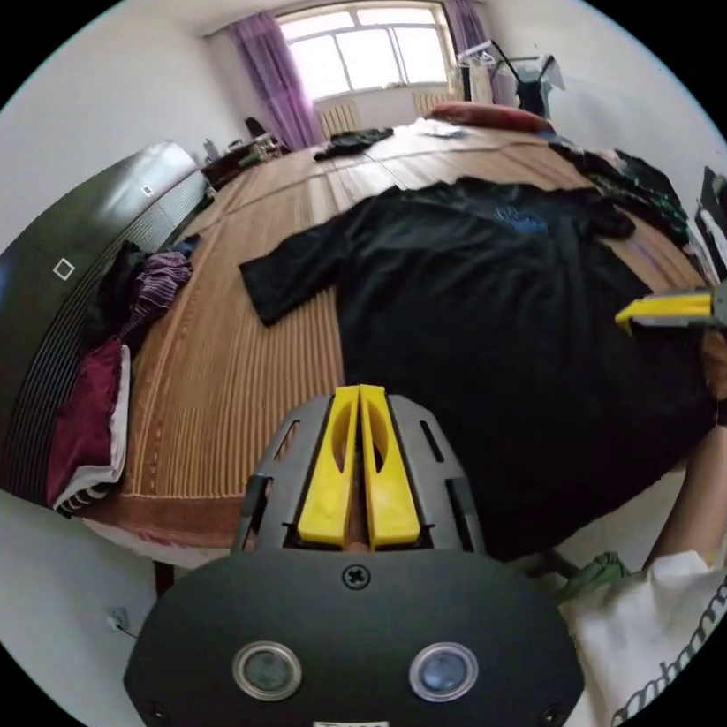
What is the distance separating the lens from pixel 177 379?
426 millimetres

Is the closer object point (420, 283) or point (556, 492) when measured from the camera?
point (556, 492)

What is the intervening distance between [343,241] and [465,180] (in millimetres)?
450

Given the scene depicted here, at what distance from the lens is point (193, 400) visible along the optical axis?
0.385 m

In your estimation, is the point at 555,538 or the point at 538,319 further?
the point at 538,319

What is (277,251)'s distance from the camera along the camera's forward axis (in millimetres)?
578

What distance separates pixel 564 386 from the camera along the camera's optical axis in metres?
0.266

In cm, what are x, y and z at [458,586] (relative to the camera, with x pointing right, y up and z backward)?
(2.2, -4.9, -3.9)

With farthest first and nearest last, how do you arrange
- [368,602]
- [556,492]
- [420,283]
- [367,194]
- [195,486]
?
1. [367,194]
2. [420,283]
3. [195,486]
4. [556,492]
5. [368,602]

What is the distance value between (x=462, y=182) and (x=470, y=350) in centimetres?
61.0

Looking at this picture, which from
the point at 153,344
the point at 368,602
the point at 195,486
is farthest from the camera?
the point at 153,344

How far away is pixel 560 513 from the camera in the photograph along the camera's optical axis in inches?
8.26

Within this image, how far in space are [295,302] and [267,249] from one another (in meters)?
0.280

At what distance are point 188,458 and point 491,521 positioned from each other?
44.4 centimetres

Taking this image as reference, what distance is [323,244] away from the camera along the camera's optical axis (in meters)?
0.547

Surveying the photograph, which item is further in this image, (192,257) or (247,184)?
(247,184)

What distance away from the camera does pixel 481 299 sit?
36.5 cm

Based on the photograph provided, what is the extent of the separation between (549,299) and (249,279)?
0.611 metres

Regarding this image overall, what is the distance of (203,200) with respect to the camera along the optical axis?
1465 millimetres

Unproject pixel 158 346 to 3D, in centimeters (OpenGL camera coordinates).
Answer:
(-52.5, 5.7, -50.8)

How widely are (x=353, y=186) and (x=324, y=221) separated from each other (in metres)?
0.239

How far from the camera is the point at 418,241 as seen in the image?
46.6 cm

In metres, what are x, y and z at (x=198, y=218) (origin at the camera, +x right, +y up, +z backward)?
(-0.988, 0.913, -1.179)
